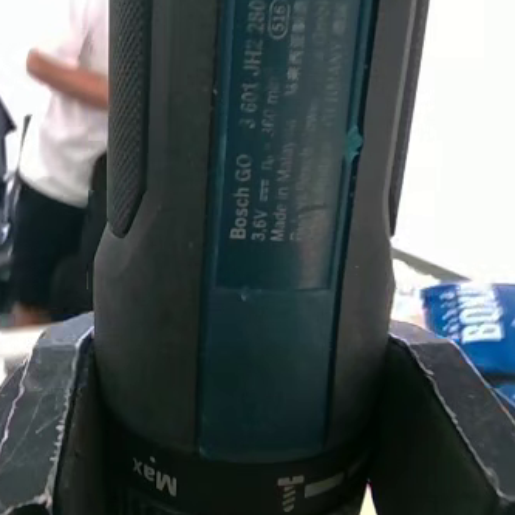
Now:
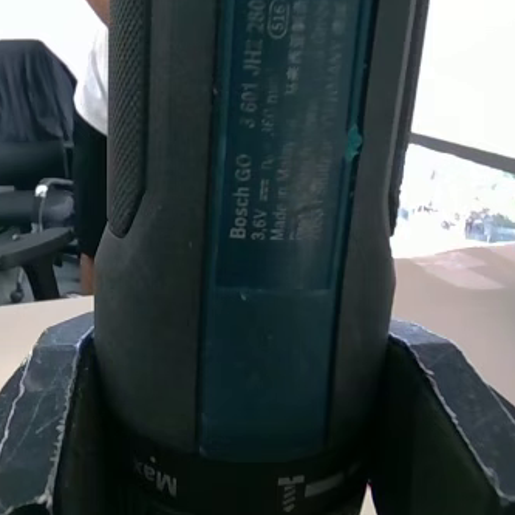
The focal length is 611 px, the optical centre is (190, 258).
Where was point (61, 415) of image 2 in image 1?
on the gripper
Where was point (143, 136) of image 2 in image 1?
on the gripper
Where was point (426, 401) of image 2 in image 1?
on the gripper
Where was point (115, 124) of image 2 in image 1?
on the gripper
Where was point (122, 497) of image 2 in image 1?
on the gripper
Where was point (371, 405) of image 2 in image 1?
on the gripper
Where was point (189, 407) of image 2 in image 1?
on the gripper
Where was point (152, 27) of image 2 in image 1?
on the gripper
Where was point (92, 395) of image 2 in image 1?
on the gripper
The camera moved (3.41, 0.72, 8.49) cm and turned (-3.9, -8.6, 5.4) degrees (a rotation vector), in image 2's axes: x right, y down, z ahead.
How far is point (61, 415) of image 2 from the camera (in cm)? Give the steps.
Same point in image 1: it moves with the camera, so can't triangulate
Depth by eye ≈ 6.3 cm
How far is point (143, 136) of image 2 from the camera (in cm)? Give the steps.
Same point in image 1: it moves with the camera, so can't triangulate
Depth by eye ≈ 6.3 cm
